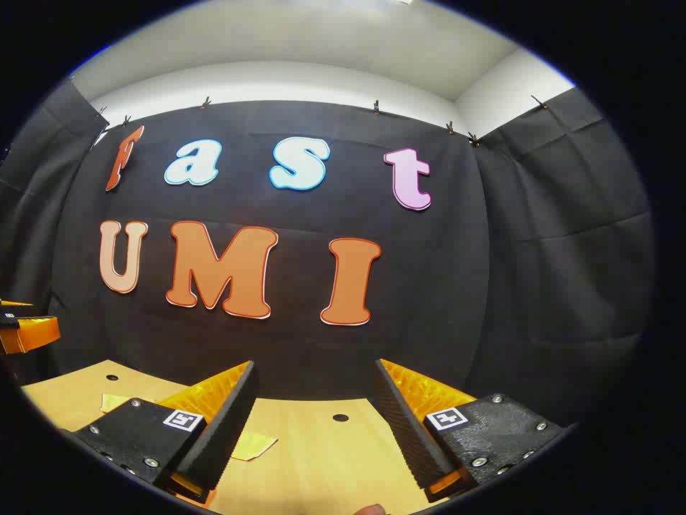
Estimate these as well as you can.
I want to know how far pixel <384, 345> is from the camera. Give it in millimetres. 691
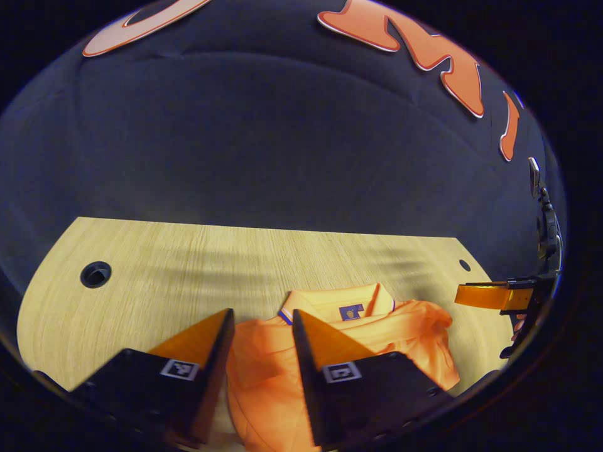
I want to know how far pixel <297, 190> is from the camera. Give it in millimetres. 307
